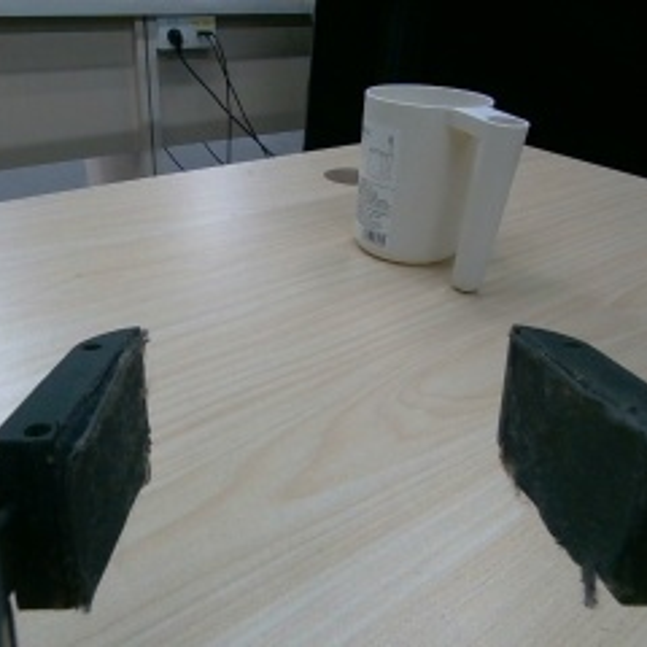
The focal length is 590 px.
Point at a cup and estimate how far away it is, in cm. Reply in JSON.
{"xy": [440, 144], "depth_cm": 32.5}
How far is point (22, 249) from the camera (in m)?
0.37
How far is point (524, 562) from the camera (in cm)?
18.9
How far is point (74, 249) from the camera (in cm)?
37.3
